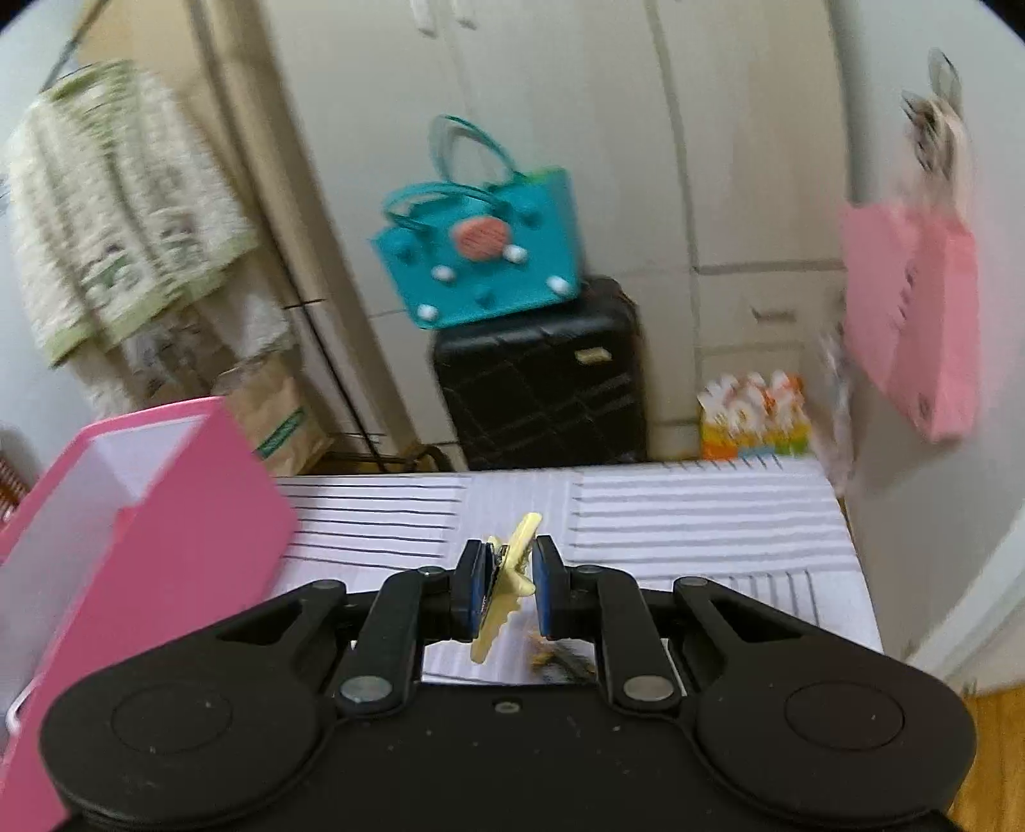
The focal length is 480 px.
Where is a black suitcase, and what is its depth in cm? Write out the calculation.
Position in the image: (542, 388)
Opposite edges: (438, 381), (641, 368)
Size in the image = sqrt((641 - 438)^2 + (381 - 368)^2) = 203 px
Actual size ≈ 34.9 cm
Depth = focal length * actual size / size in the image = 480 * 34.9 / 203 = 82.5 cm
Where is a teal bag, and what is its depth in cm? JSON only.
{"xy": [467, 252], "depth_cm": 69.1}
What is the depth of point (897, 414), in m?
0.624
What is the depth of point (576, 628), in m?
0.094
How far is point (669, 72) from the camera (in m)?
0.604
